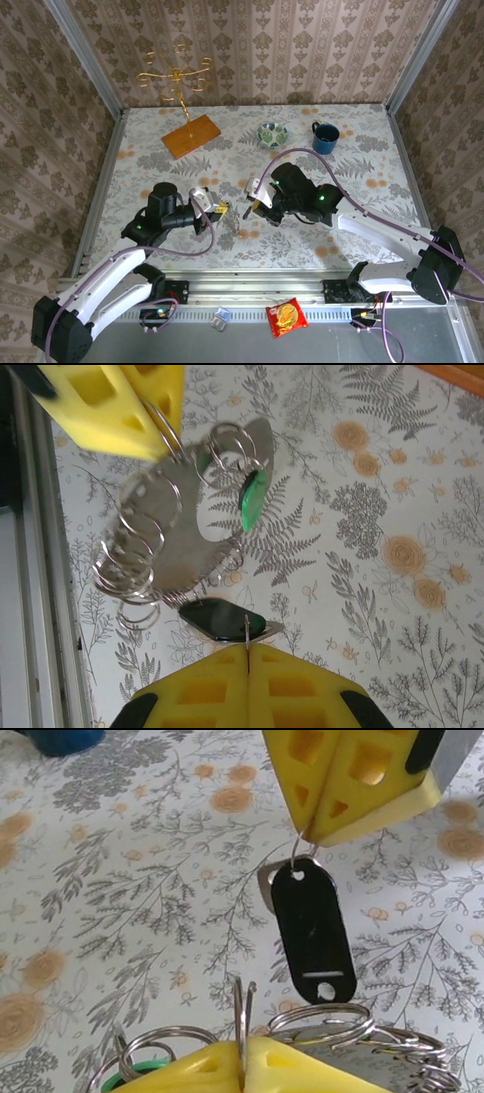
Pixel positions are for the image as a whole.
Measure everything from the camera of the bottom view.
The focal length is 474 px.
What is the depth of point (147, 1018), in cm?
29.8
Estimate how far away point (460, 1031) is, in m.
0.278
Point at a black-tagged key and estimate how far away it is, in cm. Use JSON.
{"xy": [310, 927], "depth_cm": 14.7}
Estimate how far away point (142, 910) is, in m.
0.358
